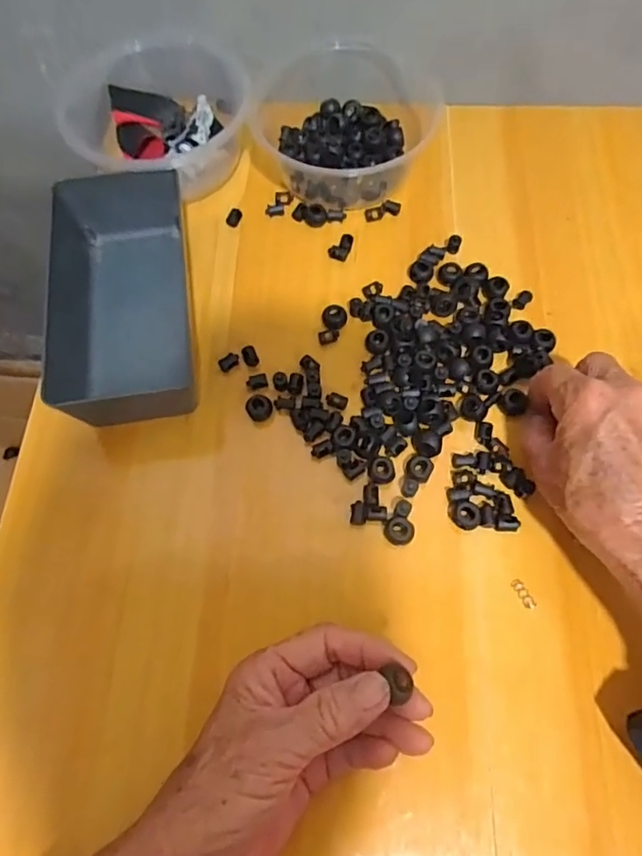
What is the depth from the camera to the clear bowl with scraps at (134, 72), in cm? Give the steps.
Edges: (55, 116), (247, 116)
True size across the view ~ 15.4 cm
Size in pixels = 247 - 55 = 192 px
Focal length ~ 560 px
Distance from the camera = focal length * true size / size in pixels = 560 * 15.4 / 192 = 44.9 cm
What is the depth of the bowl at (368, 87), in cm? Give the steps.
Edges: (249, 116), (440, 116)
True size across the view ~ 15.7 cm
Size in pixels = 440 - 249 = 191 px
Distance from the camera = focal length * true size / size in pixels = 560 * 15.7 / 191 = 46.0 cm
